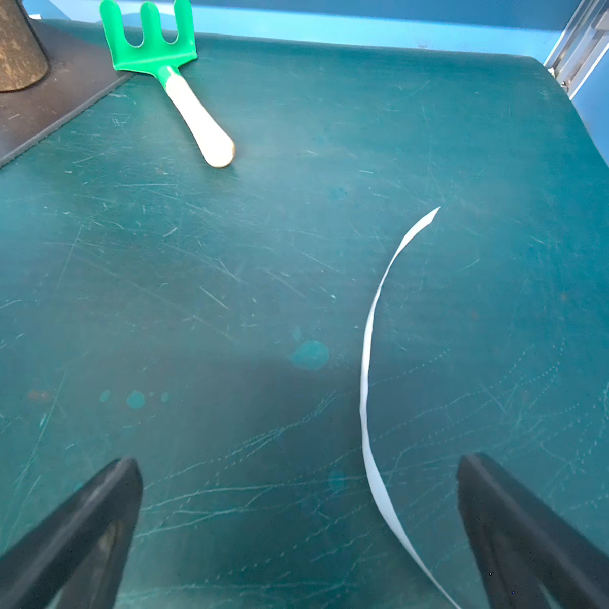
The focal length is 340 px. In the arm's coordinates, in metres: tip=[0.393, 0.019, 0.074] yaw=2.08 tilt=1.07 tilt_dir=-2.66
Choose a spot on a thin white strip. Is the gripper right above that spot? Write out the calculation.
Thin white strip: at (375, 480)
Going straight down, the gripper lands at: (296, 504)
Offset right in the image ~ 0.035 m
Offset up in the image ~ 0.009 m
Image right, in the arm's axes = (cos(yaw), sin(yaw)) = (cos(2.08), sin(2.08)) = (-0.487, 0.873)
Image up, in the arm's axes = (-sin(yaw), cos(yaw)) = (-0.873, -0.487)
Move = offset right * image right + offset up * image up = 0.035 * (-0.487, 0.873) + 0.009 * (-0.873, -0.487) = (-0.025, 0.026) m
Target = tip + move = (0.393, 0.019) + (-0.025, 0.026) = (0.368, 0.045) m
Length of the move = sqrt((-0.025)**2 + 0.026**2) = 0.036 m
Lined up (within 0.02 m)? 0.036 >= 0.02, so no
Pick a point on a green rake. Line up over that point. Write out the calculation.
Green rake: at (159, 56)
Going straight down, the gripper lands at: (296, 504)
Offset right in the image ~ -0.126 m
Offset up in the image ~ 0.316 m
Image right, in the arm's axes = (cos(yaw), sin(yaw)) = (cos(2.08), sin(2.08)) = (-0.487, 0.873)
Image up, in the arm's axes = (-sin(yaw), cos(yaw)) = (-0.873, -0.487)
Move = offset right * image right + offset up * image up = -0.126 * (-0.487, 0.873) + 0.316 * (-0.873, -0.487) = (-0.215, -0.264) m
Target = tip + move = (0.393, 0.019) + (-0.215, -0.264) = (0.178, -0.245) m
Length of the move = sqrt((-0.215)**2 + (-0.264)**2) = 0.340 m
Lined up already (within 0.02 m)? 0.340 >= 0.02, so no
